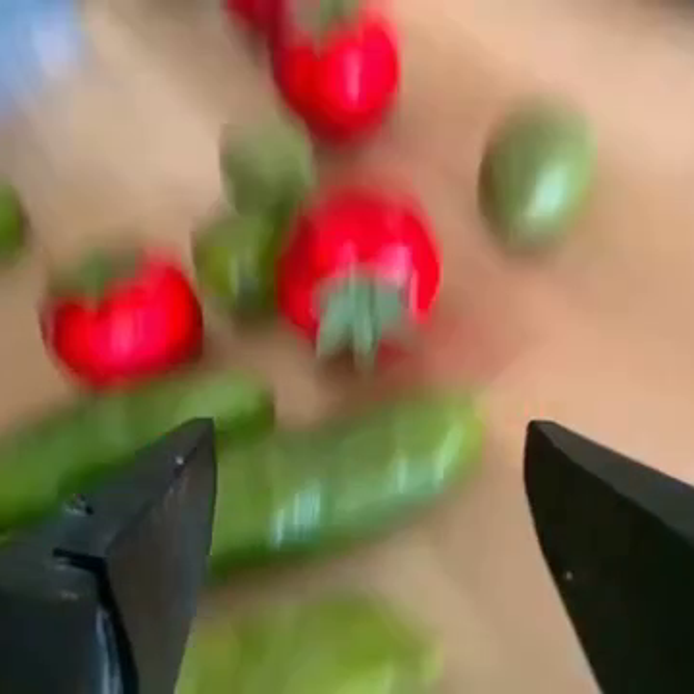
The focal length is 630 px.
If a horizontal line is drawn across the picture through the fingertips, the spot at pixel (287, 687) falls below it.
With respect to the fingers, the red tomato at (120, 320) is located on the left.
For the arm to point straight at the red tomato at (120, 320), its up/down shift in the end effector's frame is 0.024 m down.
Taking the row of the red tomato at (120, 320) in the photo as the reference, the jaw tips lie below it.
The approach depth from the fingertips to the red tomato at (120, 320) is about 0.148 m.
